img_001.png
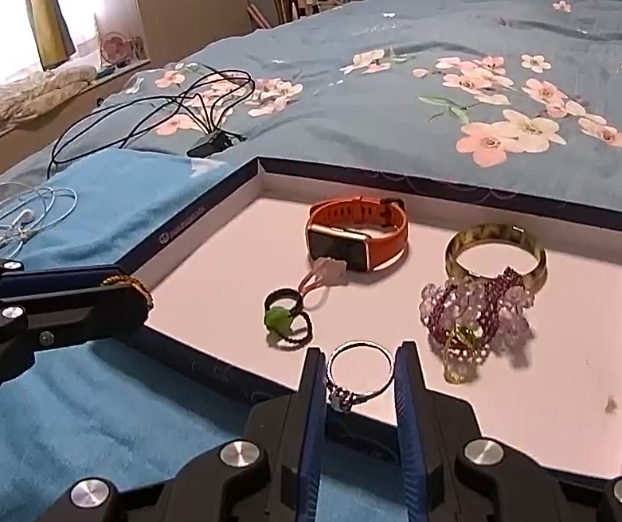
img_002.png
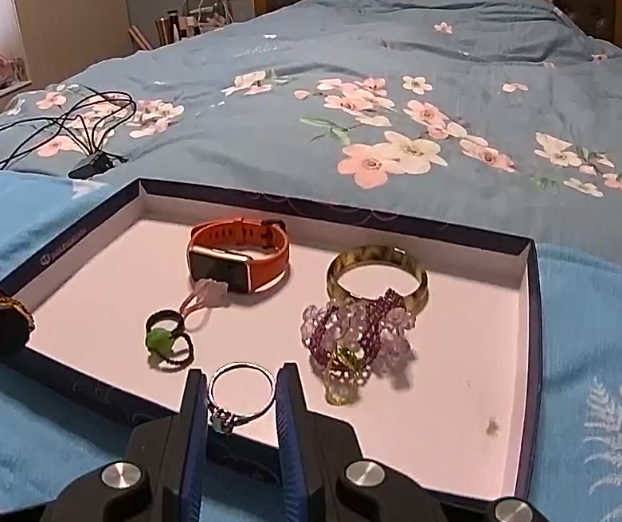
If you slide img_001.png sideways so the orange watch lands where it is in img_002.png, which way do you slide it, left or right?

left

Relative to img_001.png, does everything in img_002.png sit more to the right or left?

left

